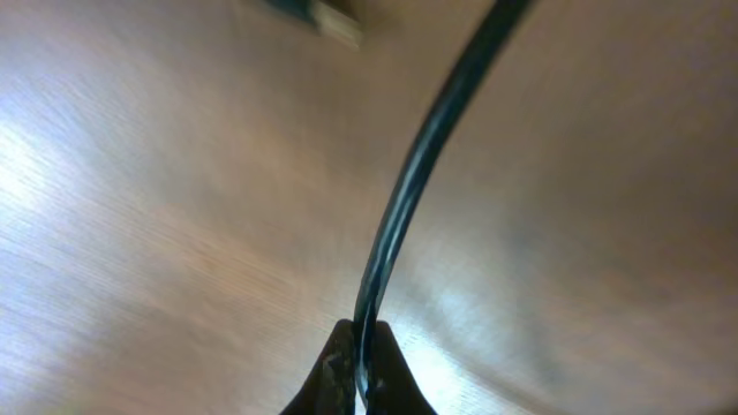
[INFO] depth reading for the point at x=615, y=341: 16.4 cm
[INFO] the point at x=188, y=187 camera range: 14.2 cm
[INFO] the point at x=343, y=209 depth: 14.3 cm
